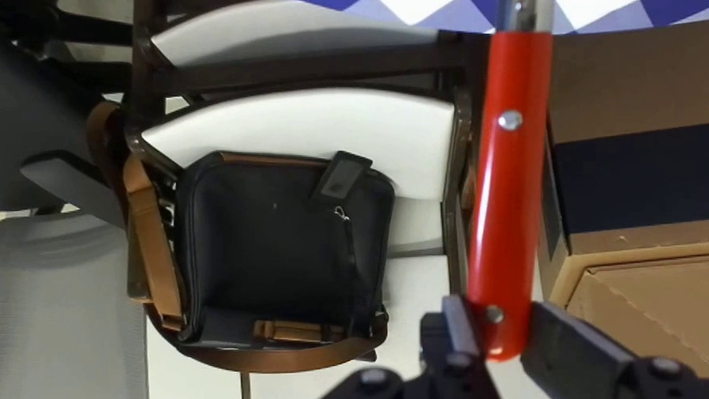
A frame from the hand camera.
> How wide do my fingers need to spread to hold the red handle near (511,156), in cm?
1.7 centimetres
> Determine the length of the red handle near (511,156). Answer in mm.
88 millimetres
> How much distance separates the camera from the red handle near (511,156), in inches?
6.0 inches
